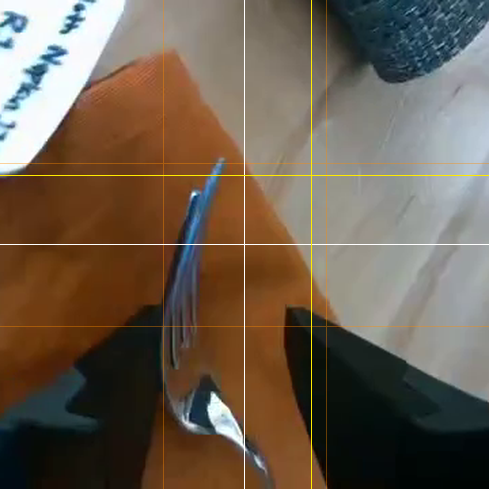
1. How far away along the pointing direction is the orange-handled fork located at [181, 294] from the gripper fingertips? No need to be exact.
6 mm
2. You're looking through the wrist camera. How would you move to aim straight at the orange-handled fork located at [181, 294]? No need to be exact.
left: 10 mm, up: 6 mm
